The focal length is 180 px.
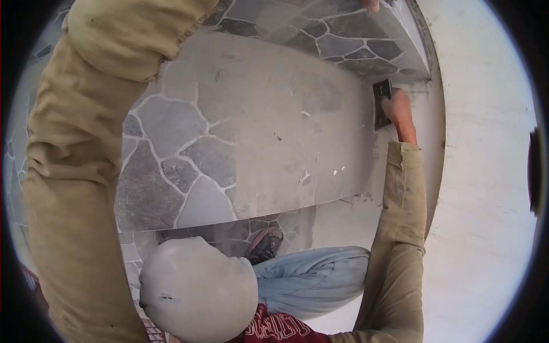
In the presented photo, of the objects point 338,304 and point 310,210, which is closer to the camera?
point 338,304

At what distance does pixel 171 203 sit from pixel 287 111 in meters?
0.265

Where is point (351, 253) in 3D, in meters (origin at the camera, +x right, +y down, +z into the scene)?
(0.181, 0.187, 0.345)

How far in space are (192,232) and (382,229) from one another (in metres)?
0.507

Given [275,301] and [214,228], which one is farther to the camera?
[214,228]

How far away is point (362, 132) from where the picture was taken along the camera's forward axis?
47.0cm

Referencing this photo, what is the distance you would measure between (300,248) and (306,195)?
0.438 m

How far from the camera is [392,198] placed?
30.4cm

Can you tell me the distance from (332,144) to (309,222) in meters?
0.429

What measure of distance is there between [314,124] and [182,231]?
1.466 ft

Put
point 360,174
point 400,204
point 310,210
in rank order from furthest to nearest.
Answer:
point 310,210
point 360,174
point 400,204

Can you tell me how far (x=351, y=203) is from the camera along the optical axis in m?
0.545

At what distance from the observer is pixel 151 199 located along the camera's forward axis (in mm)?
224

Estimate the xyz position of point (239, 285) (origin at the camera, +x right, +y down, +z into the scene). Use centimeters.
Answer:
(-3.0, 10.2, 13.4)

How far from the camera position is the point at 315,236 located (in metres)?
0.693

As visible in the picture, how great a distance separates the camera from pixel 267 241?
1.919 ft

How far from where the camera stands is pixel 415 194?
0.265 m

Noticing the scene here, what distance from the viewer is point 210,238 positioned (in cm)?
51.5

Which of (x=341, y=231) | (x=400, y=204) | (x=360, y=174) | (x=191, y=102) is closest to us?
(x=191, y=102)

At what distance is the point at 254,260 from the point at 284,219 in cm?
20.3

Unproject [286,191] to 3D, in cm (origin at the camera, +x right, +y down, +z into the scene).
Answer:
(2.6, 3.8, 35.3)

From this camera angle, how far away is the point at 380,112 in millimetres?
404

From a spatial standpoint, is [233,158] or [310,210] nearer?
[233,158]
